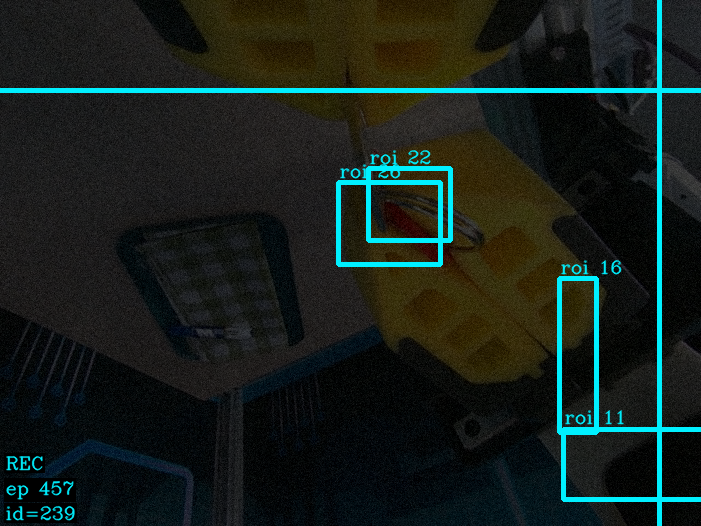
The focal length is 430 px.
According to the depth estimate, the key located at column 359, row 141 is 8.1 cm from the camera.
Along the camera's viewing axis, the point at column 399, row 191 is 8.4 cm out.
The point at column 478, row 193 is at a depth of 8.6 cm.
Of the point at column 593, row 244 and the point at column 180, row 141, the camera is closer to the point at column 593, row 244.
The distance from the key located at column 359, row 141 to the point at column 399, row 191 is 1.2 cm.
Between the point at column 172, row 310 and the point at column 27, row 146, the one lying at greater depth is the point at column 172, row 310.
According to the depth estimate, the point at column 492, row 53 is 6.5 cm from the camera.
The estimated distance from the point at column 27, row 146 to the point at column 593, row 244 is 54.4 cm.
